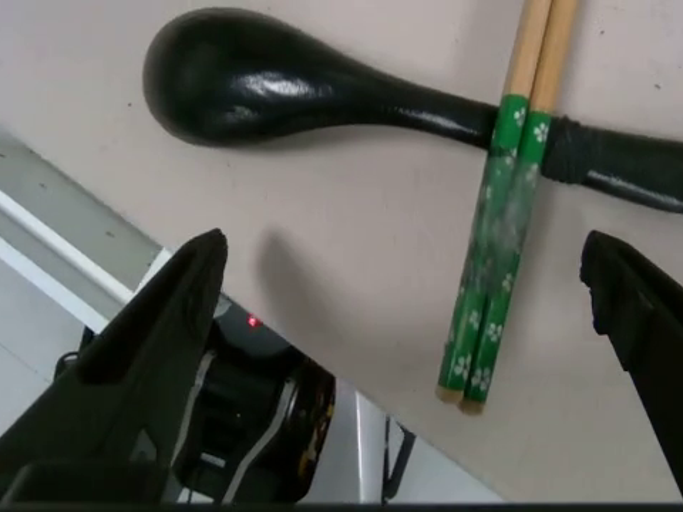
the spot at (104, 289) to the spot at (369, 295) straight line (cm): 41
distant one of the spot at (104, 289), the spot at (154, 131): spot at (104, 289)
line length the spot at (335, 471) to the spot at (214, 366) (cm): 27
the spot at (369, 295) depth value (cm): 13
